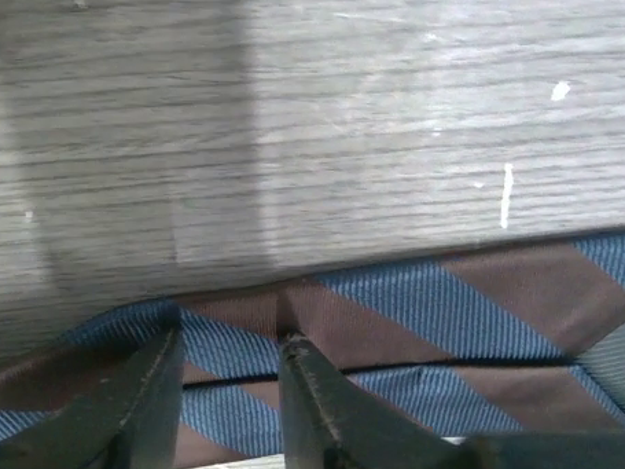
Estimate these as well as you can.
**Question:** Where along the depth axis is the point at (135, 306), counting from the camera?
a) 21.3 centimetres
b) 13.7 centimetres
**Answer:** b

**Question:** How far is the point at (576, 417) from where the picture was taken?
a) 9.1 centimetres
b) 17.8 centimetres
c) 35.0 centimetres
**Answer:** b

**Question:** Could you check if the point at (280, 399) is closer to the camera than 20 centimetres?
a) Yes
b) No
**Answer:** a

**Question:** Where along the depth axis is the point at (298, 173), counting from the camera?
a) 6.1 centimetres
b) 12.8 centimetres
**Answer:** b

**Question:** between the point at (370, 57) and the point at (474, 394) which is further from camera
a) the point at (474, 394)
b) the point at (370, 57)
**Answer:** a

**Question:** How much distance separates the camera from the point at (489, 113)?
a) 7.0 centimetres
b) 3.8 centimetres
c) 23.5 centimetres
d) 12.8 centimetres
**Answer:** d

**Question:** Not the pixel distance, the real one: how far is the point at (576, 417) from the point at (135, 306)?
a) 19.1 centimetres
b) 13.0 centimetres
**Answer:** b

